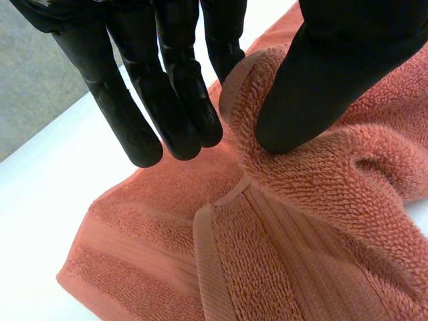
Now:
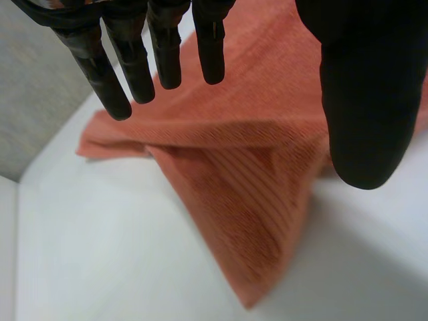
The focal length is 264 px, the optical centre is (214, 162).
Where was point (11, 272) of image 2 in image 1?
out of view
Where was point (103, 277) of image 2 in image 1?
[46, 307]
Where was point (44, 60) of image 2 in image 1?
[29, 65]
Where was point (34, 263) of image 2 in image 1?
out of view
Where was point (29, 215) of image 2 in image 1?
out of view
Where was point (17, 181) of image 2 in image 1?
out of view
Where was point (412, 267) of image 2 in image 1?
out of view
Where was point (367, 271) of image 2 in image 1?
out of view
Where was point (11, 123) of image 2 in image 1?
out of view
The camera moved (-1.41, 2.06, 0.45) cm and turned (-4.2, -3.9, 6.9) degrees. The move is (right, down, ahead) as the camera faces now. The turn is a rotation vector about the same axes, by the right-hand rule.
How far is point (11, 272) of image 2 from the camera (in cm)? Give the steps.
Match in image 1: out of view, so can't triangulate
Estimated depth: about 38.4 cm
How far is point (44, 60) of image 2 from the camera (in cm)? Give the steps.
Match in image 1: (29, 65)
Lens distortion: small
Corrected for the turn = (29, 65) rotated by (4.2, 3.9, -6.9) degrees = (39, 69)
Parallax in y = 69 - 60 = 9 px, too small to triangulate
Estimated depth: about 57.9 cm
